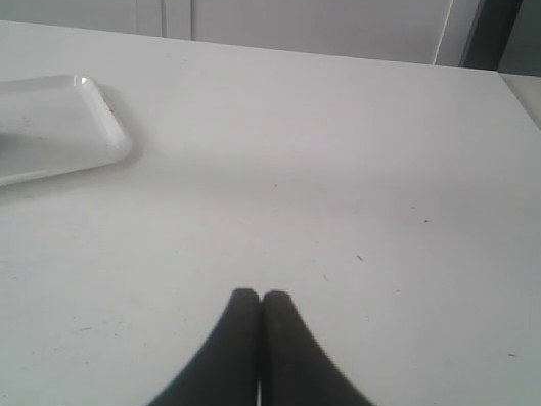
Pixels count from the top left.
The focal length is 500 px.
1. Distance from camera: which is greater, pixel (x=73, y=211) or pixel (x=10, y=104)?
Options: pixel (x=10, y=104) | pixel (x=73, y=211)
pixel (x=10, y=104)
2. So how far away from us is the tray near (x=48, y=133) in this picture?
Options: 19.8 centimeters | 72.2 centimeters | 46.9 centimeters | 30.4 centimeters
46.9 centimeters
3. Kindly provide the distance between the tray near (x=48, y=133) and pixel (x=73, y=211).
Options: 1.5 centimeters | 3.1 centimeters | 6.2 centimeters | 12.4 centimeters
12.4 centimeters
